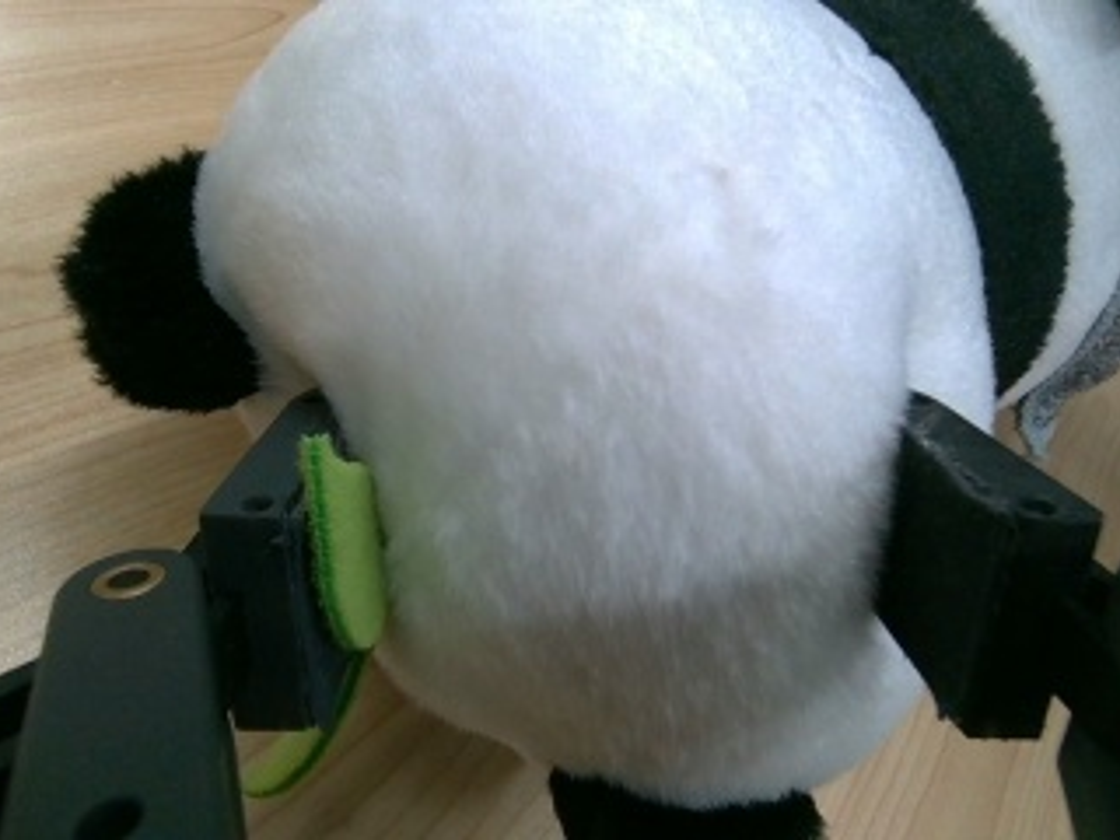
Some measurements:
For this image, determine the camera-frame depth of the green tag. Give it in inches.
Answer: 3.0 in
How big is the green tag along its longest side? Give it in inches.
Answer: 0.9 in
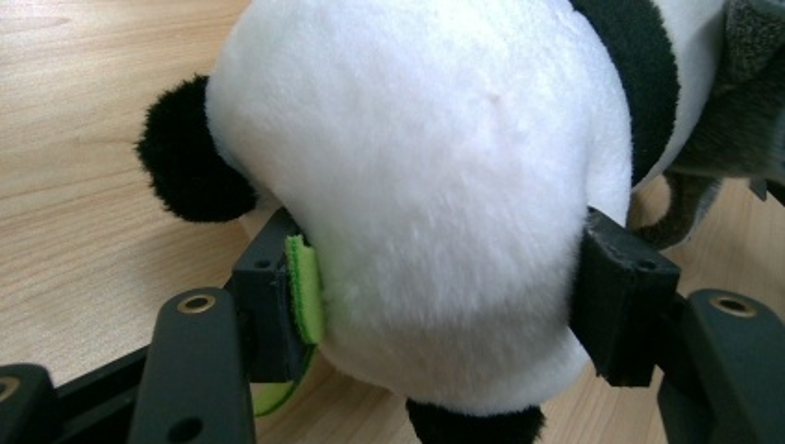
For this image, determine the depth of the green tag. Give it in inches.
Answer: 3.0 in
